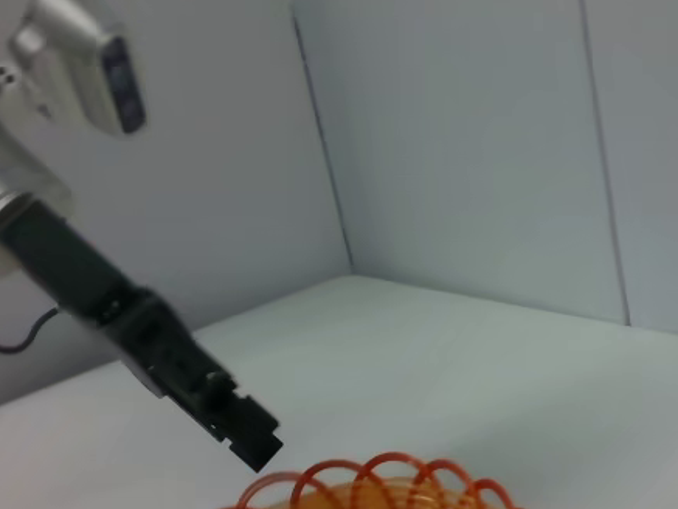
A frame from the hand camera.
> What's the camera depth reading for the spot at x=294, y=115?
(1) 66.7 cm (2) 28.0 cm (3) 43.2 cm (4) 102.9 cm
4
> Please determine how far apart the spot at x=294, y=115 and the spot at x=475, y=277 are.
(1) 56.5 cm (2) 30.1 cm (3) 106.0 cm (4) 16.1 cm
2
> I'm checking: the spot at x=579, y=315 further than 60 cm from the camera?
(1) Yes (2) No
1
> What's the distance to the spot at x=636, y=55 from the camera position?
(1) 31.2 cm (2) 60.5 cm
2
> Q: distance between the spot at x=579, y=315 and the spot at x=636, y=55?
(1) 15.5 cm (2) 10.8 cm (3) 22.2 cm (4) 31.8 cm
3
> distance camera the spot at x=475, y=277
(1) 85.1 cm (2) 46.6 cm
1
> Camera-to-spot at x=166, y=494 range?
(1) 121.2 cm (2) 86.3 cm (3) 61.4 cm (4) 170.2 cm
3
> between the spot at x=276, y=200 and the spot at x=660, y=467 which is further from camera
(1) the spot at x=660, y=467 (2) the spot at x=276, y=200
2
